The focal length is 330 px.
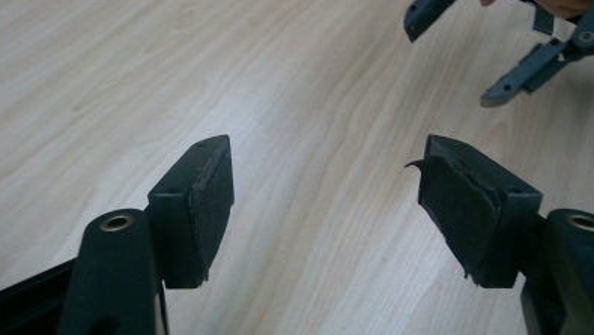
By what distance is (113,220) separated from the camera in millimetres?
73

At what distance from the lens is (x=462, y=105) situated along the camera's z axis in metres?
0.288

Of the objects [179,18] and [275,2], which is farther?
[275,2]

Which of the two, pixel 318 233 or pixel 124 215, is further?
pixel 318 233

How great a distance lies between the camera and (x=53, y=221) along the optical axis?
219 mm

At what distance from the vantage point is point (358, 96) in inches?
11.15

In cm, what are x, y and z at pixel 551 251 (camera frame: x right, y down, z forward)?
(5.0, 1.7, 6.3)

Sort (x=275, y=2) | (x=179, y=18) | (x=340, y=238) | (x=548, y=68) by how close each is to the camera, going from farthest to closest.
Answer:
(x=275, y=2), (x=179, y=18), (x=340, y=238), (x=548, y=68)

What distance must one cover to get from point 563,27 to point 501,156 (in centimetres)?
18.9

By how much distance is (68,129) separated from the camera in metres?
0.250

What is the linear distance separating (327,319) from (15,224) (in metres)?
0.212

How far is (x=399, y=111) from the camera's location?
27.9 centimetres

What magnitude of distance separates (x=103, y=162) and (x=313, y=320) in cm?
18.5

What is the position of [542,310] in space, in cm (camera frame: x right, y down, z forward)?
(4.8, 2.8, 6.3)

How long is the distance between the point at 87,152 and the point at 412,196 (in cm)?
24.4

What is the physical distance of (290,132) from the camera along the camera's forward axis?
263 mm

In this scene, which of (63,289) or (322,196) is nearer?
(63,289)

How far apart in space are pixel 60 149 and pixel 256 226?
15.6 cm

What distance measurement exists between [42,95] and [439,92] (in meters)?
0.333

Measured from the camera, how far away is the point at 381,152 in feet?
0.854

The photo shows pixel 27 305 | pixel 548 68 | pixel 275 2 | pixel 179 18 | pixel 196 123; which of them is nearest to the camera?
pixel 27 305

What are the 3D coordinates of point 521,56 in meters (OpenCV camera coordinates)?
(0.226, -0.112, 0.321)

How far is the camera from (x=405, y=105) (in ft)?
0.927
